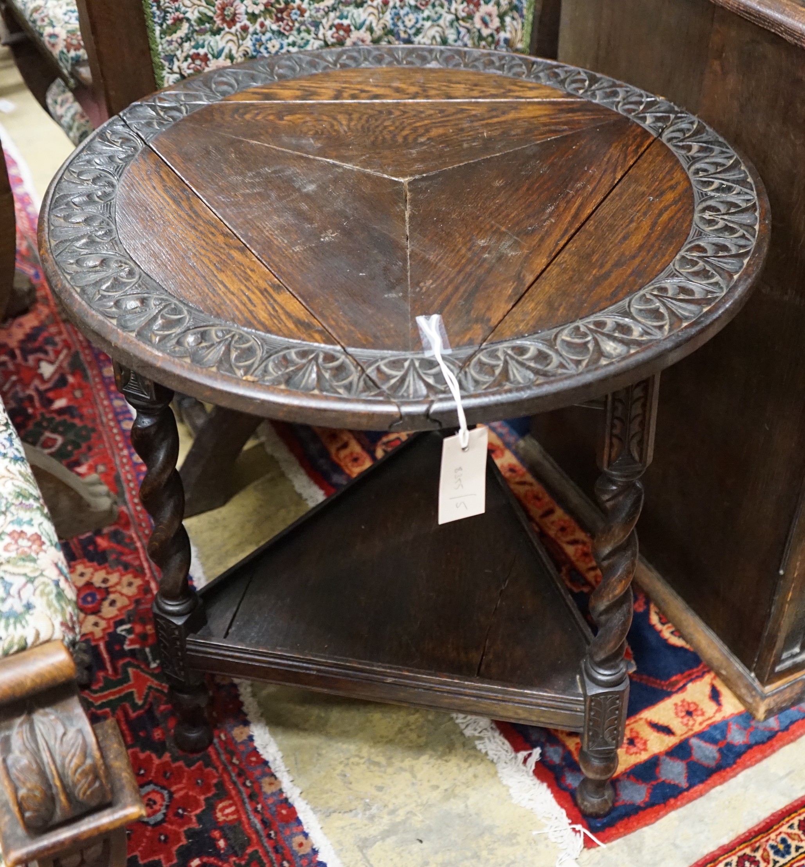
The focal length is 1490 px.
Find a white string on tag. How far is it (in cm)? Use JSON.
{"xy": [438, 347], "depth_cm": 112.0}
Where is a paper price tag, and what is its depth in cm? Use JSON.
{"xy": [463, 477], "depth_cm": 116.0}
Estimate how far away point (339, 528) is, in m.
1.569
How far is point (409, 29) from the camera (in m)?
1.717
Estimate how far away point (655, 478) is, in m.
1.600
